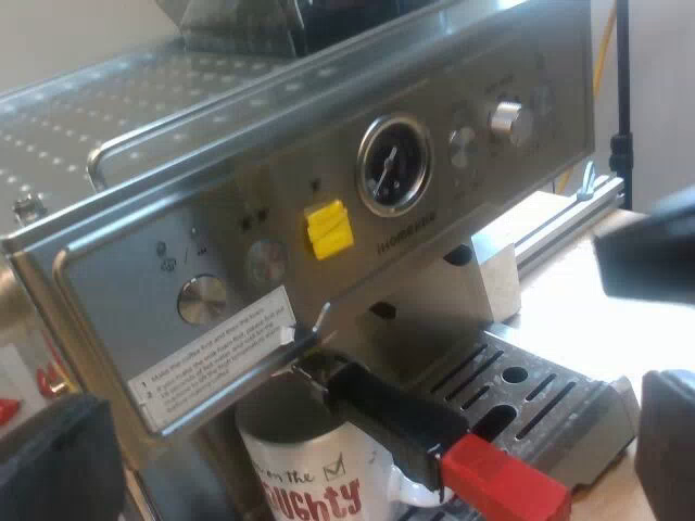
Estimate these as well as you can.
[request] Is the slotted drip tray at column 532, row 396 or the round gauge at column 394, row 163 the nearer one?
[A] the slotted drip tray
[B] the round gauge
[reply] B
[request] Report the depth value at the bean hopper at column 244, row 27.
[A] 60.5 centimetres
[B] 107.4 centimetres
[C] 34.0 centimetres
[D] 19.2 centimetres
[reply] C
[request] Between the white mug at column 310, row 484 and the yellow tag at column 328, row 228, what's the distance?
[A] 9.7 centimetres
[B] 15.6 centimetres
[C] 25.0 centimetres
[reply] B
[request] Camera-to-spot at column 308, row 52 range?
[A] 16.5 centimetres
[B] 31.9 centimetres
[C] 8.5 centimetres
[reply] B
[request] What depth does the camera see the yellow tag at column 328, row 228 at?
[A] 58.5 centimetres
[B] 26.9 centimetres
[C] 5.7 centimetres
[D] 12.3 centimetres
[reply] B
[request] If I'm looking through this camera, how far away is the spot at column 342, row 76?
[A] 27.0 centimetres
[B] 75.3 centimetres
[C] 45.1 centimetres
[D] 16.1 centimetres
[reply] A
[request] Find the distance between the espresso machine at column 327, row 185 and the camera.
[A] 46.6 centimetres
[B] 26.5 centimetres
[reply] B
